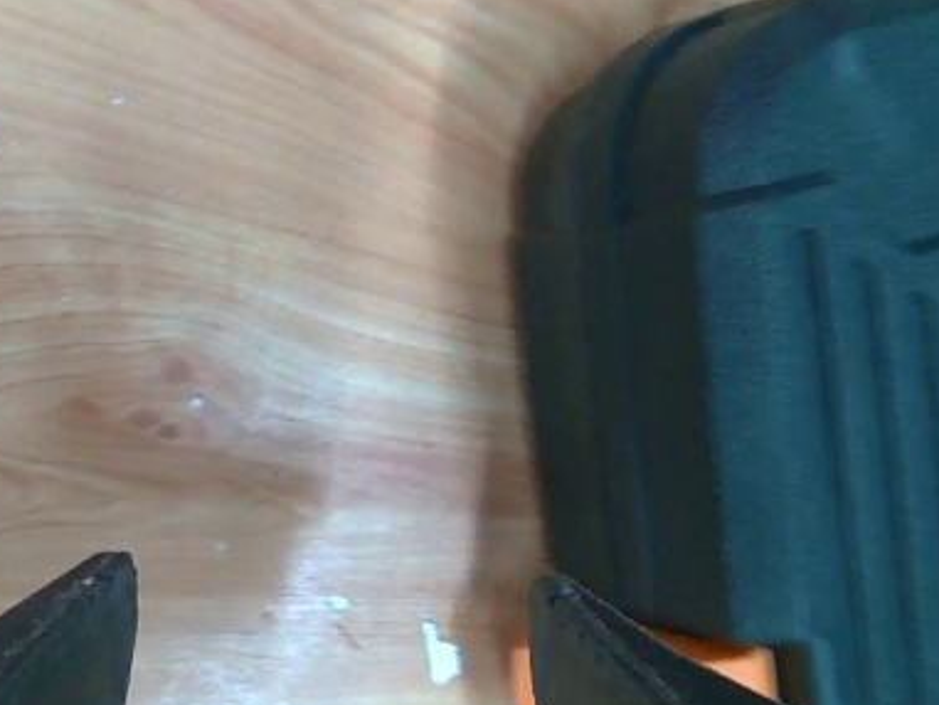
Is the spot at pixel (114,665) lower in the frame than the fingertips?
Yes.

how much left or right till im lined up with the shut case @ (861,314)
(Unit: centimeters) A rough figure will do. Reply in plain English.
Maybe 9 cm right.

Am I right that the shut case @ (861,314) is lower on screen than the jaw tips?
No.

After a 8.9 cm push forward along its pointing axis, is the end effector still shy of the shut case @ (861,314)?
no

